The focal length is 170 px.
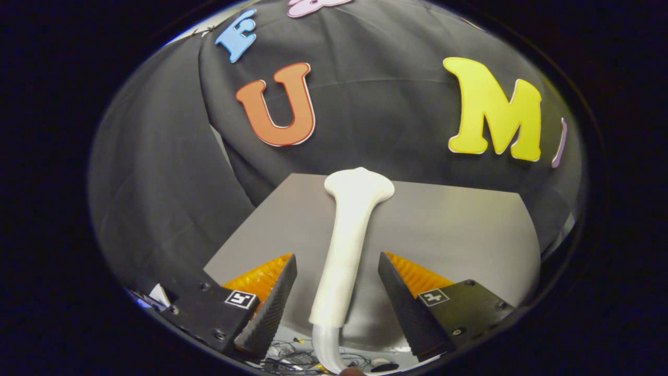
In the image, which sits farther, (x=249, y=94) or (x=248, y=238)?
(x=249, y=94)

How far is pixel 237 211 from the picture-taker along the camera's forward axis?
64.6 cm

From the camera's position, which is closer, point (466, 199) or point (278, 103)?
point (466, 199)

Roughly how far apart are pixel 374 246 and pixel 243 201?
0.666m

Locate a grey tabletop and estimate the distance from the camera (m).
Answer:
(459, 230), 0.170 m

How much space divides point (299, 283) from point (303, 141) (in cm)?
39.1

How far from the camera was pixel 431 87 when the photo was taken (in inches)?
10.06

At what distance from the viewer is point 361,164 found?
439 millimetres

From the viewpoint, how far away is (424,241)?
0.564ft

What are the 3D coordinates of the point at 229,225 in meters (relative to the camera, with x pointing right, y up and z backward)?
(-0.493, -0.180, -0.625)

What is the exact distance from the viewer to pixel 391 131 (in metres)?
0.357

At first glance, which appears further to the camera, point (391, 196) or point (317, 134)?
point (317, 134)

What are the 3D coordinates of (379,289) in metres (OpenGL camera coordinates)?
(0.040, -0.111, -0.135)

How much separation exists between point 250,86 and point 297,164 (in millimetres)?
320

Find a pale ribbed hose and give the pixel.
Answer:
(326, 348)

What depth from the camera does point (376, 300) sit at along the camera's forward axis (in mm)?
125

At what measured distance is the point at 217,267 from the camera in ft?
0.538

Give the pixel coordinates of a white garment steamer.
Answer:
(346,246)

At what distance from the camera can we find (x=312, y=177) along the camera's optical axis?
321 mm

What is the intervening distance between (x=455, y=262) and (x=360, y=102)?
0.381 meters
